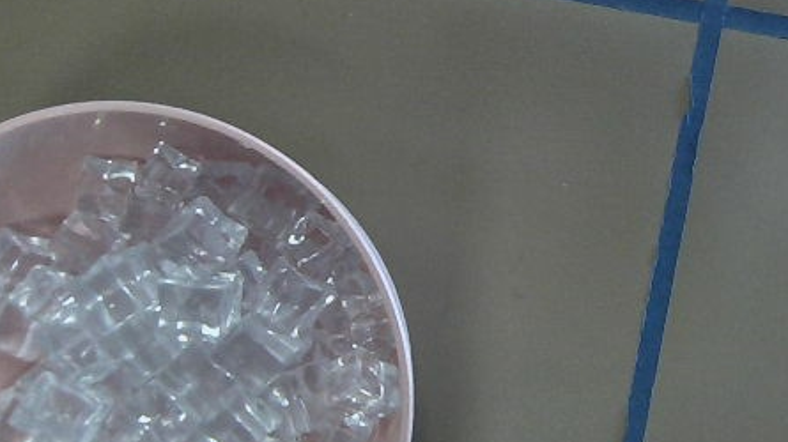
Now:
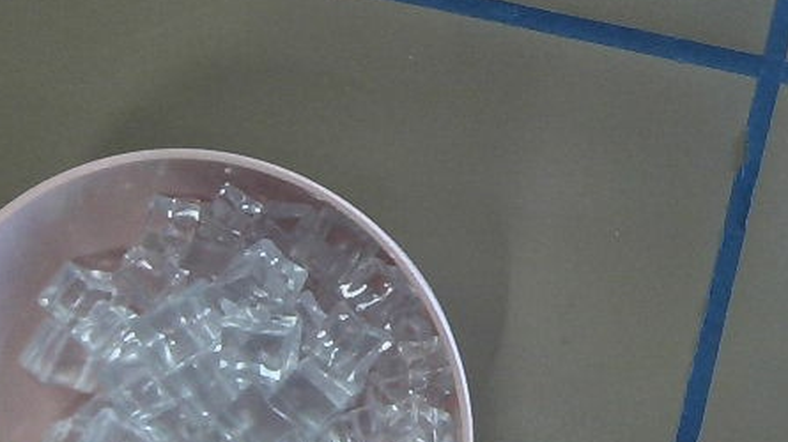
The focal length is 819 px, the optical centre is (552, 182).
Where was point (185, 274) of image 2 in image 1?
[125, 238]
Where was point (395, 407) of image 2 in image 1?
[341, 361]
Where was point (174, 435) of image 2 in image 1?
[118, 399]
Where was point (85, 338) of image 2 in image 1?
[22, 303]
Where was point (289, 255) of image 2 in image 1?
[227, 212]
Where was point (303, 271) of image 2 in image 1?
[244, 229]
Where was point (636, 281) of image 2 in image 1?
[586, 232]
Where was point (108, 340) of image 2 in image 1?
[46, 304]
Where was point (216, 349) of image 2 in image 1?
[157, 309]
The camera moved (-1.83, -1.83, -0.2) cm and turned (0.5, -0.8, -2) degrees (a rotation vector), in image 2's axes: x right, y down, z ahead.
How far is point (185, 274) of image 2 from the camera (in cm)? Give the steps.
In image 1: (125, 238)
Lens distortion: small
With the camera's turn undone = (125, 238) rotated by (-0.5, 0.8, 2) degrees = (137, 230)
Disparity in x = 137 - 185 = -48 px
Pixels from centre = 137 - 552 = -415 px
Depth = (focal length * move right - pixels from centre * move ahead) / disparity = (819 * (-1.83) - (-415) * (-0.2)) / (-48) = (-1498.77 - 83) / (-48) = -1581.77 / (-48) = 33.0 cm
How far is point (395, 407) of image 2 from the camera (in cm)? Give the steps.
In image 1: (341, 361)
Lens distortion: small
With the camera's turn undone = (341, 361) rotated by (-0.5, 0.8, 2) degrees = (347, 361)
Disparity in x = 347 - 395 = -48 px
Pixels from centre = 347 - 552 = -205 px
Depth = (focal length * move right - pixels from centre * move ahead) / disparity = (819 * (-1.83) - (-205) * (-0.2)) / (-48) = (-1498.77 - 41) / (-48) = -1539.77 / (-48) = 32.1 cm
